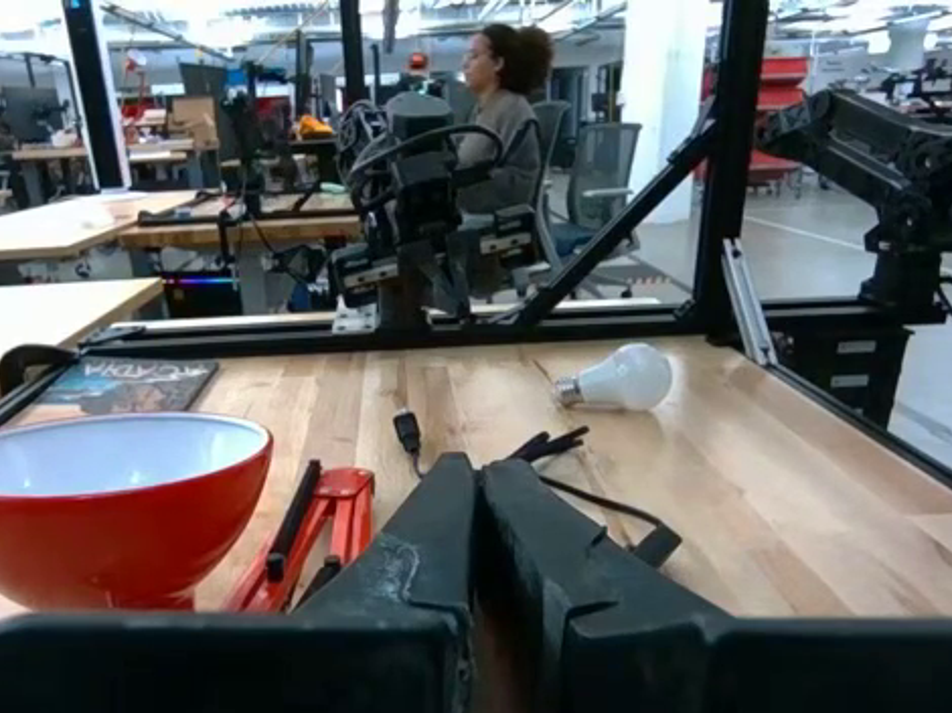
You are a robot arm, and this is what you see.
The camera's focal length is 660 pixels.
Prompt: Edge to edge, how wide is the frosted white pear-shaped lightbulb seen at 626,381?
Response: 0.045 meters.

Prompt: how long is the frosted white pear-shaped lightbulb seen at 626,381 actually, not in the image
Response: 0.077 meters.

